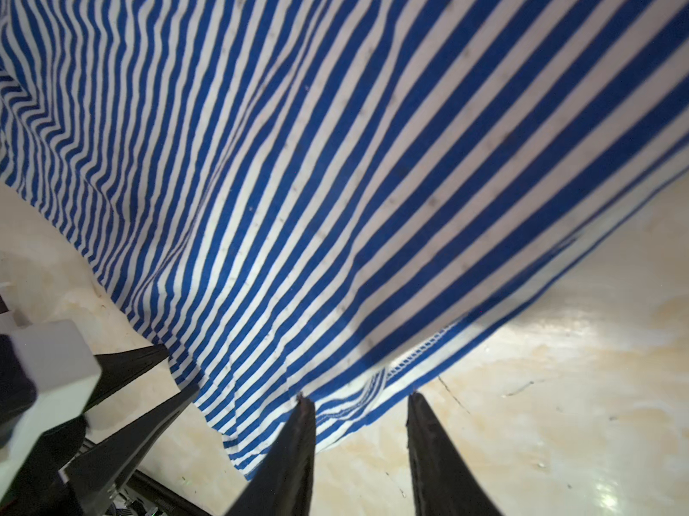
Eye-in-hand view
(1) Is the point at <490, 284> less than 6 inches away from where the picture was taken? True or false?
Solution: True
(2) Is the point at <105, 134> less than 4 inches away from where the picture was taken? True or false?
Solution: False
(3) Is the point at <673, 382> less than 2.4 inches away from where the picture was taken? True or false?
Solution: False
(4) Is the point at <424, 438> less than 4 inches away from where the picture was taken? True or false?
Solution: True
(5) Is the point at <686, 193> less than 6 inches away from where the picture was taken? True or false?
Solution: True
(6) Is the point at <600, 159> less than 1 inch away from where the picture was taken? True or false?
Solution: False
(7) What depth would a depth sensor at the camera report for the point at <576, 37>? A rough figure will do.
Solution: 3 inches
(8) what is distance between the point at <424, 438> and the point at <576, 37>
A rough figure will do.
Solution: 4 inches
